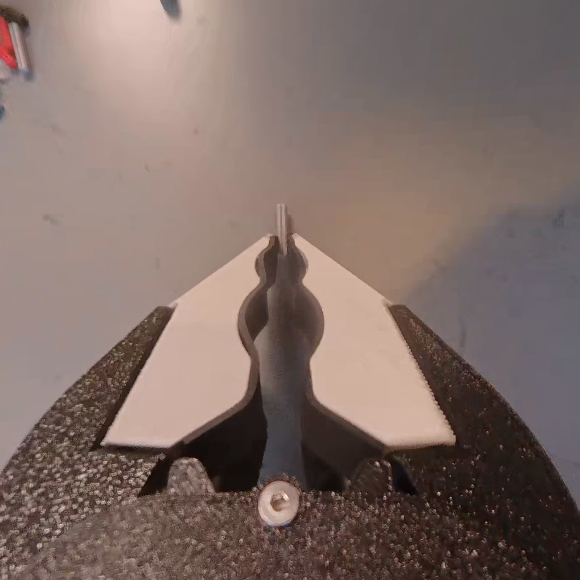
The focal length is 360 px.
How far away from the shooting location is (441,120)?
6.33 inches

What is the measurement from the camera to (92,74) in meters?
0.163

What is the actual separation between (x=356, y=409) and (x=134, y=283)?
0.402ft

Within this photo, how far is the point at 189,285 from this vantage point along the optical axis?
0.519 feet

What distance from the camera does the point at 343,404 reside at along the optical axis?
7.2 centimetres

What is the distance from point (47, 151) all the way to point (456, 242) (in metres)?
0.189

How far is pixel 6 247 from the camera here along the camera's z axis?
6.27 inches

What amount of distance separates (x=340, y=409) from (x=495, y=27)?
0.629ft

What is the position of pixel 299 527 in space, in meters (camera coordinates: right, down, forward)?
(0.001, 0.033, 0.052)

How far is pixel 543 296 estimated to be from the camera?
0.156 metres

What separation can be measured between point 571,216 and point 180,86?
0.186 m

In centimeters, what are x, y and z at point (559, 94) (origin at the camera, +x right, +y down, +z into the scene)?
(12.3, -9.0, 16.0)

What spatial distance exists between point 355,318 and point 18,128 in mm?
178

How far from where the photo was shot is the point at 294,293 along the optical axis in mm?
157

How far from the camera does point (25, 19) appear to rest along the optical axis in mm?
160

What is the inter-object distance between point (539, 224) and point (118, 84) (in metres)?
0.201

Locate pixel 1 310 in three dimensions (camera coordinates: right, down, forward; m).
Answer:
(-0.127, 0.008, 0.158)

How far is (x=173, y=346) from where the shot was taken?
8.5 cm
